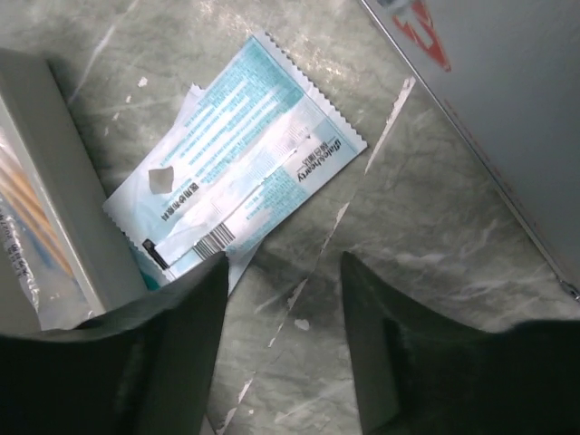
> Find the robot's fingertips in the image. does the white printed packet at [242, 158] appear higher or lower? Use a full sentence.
The white printed packet at [242, 158] is higher in the image.
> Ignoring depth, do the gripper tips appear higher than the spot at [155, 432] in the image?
Yes.
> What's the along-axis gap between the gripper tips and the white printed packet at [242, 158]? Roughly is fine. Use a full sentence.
Measured along the approach axis, the fingertips are short of the white printed packet at [242, 158] by 1 inch.
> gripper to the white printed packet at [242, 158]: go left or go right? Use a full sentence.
The white printed packet at [242, 158] is positioned to the gripper's left.
